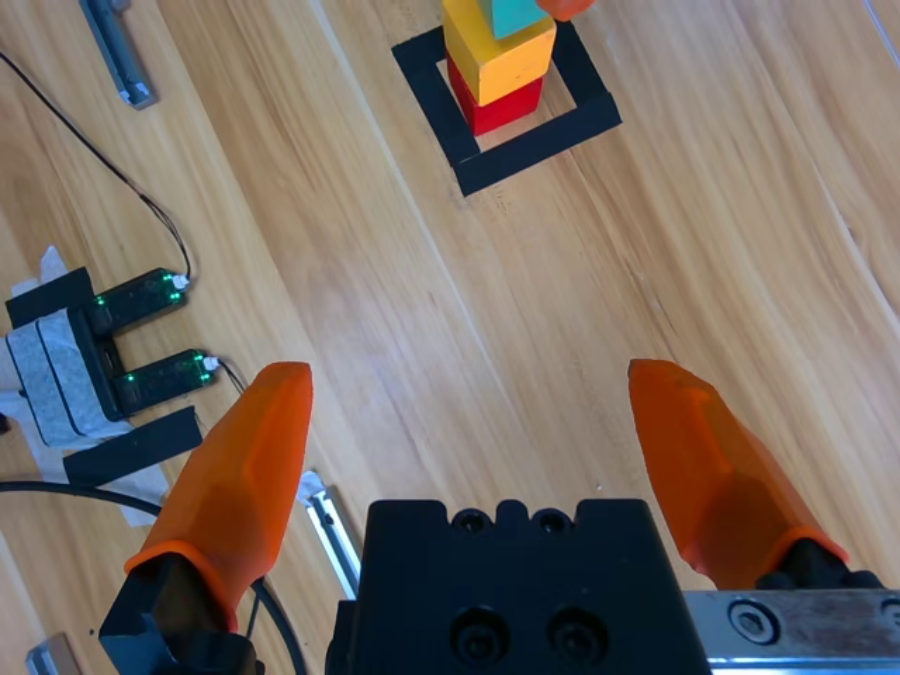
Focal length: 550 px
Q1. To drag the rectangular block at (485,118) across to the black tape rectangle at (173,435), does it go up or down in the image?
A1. down

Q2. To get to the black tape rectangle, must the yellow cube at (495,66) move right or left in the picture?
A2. left

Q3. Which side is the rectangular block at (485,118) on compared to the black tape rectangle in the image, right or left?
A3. right

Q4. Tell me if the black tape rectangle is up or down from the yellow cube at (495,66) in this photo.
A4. down

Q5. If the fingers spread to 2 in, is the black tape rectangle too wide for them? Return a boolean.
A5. false

